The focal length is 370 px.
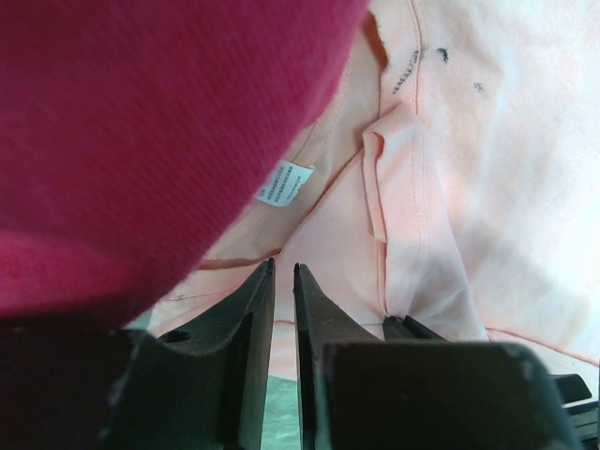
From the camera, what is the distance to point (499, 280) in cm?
28.3

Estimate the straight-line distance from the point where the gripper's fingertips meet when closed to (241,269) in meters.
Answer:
0.068

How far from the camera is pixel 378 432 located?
29mm

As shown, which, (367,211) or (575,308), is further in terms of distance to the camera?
(575,308)

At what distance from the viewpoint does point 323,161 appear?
0.649 feet

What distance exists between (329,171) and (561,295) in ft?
0.836

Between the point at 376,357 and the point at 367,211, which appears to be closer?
the point at 376,357

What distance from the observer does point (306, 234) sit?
0.710 feet

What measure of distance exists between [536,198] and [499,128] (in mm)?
69

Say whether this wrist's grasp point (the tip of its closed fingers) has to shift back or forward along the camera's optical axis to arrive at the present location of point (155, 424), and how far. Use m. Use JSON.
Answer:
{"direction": "back", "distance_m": 0.108}

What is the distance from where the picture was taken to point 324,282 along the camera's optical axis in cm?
23.7

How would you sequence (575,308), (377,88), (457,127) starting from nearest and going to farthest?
(377,88) → (457,127) → (575,308)

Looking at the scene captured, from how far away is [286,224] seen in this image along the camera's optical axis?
208 millimetres

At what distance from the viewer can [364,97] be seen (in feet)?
0.618

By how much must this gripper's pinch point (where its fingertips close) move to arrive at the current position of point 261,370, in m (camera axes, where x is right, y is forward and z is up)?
(-0.006, -0.032, -0.028)

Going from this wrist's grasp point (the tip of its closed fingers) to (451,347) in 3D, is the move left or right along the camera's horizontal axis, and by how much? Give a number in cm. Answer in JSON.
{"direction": "right", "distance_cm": 2.0}

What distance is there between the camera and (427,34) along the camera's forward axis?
0.595 ft

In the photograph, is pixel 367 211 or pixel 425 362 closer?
pixel 425 362

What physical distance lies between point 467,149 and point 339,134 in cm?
8.3

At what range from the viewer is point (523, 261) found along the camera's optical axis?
0.280 m

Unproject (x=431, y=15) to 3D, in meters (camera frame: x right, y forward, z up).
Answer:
(0.065, 0.178, 0.104)

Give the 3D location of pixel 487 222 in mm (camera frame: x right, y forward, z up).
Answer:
(130, 251, 3)

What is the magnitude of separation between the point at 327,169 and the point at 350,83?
0.147ft

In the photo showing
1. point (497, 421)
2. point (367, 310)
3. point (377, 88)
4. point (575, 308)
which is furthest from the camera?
point (575, 308)

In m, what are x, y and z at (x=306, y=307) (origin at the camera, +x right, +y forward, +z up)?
(0.002, 0.096, -0.021)

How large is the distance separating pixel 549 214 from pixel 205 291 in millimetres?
245

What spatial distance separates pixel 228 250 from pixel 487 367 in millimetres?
183
